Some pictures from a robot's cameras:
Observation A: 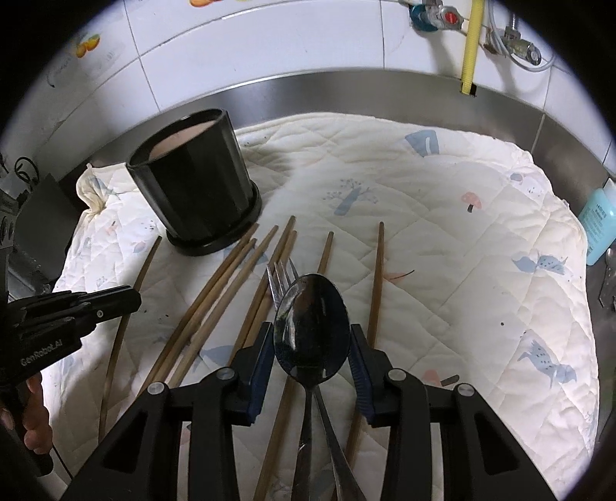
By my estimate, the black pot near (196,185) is 16.2 cm from the camera.
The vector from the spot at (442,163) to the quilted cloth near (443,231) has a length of 11.6 cm.
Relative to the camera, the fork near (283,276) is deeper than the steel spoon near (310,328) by 8.3 cm.
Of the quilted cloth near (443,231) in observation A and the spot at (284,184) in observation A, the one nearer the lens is the quilted cloth near (443,231) in observation A.
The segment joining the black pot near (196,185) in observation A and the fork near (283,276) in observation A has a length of 10.1 cm.
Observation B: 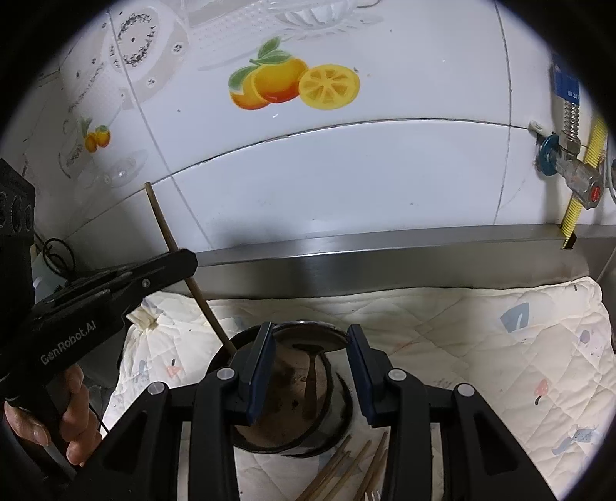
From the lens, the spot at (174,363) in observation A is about 15.5 cm away.
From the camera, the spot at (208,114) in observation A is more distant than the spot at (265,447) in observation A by 6.6 cm.
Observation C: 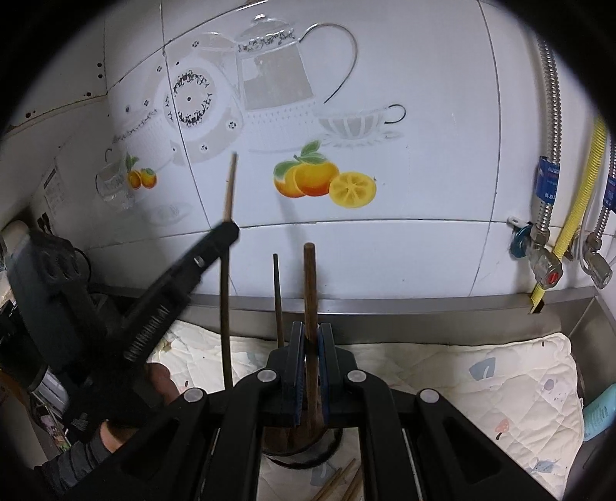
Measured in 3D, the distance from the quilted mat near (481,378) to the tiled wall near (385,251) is 24.3 cm.
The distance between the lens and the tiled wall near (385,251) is 25.0 cm.
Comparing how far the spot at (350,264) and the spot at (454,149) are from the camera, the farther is the spot at (350,264).
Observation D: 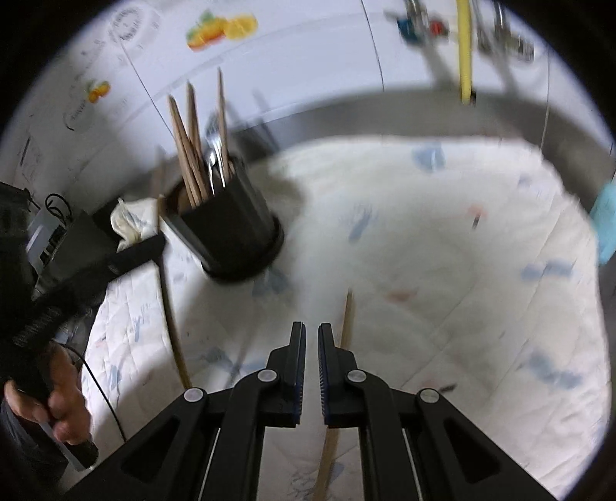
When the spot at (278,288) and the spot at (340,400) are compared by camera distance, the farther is the spot at (278,288).
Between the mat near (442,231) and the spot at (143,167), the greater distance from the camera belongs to the spot at (143,167).
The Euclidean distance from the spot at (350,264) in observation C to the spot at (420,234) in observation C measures 8.6 cm.
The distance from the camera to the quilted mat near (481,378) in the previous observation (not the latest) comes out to 24.6 cm.
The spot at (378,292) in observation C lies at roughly 28.6 cm from the camera.
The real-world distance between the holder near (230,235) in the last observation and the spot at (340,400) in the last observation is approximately 18.7 cm.
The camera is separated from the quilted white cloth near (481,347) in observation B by 20.7 cm.
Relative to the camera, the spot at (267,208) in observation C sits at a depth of 24.5 cm.
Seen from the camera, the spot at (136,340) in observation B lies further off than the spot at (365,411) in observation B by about 27.2 cm.
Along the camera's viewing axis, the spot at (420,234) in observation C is 22.9 cm out.
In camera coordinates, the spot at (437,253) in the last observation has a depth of 20.7 cm.
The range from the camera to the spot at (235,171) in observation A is 18.8 cm.
